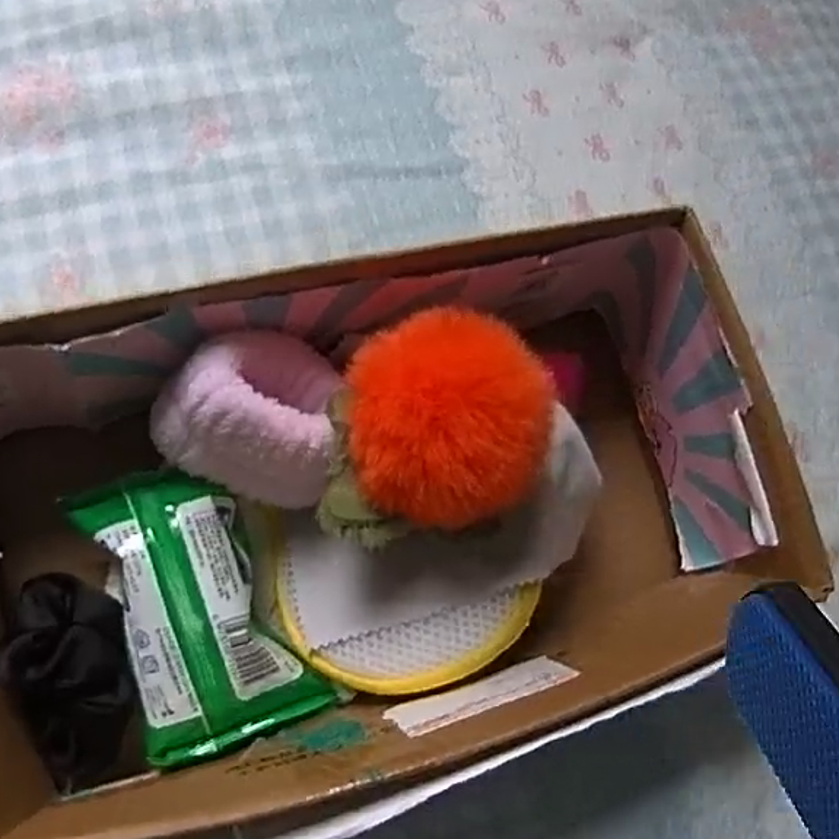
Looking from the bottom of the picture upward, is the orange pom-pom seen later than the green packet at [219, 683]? Yes.
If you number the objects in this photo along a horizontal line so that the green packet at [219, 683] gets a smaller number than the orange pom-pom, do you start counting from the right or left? Left.
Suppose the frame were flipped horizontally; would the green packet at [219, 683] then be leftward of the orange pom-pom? No.
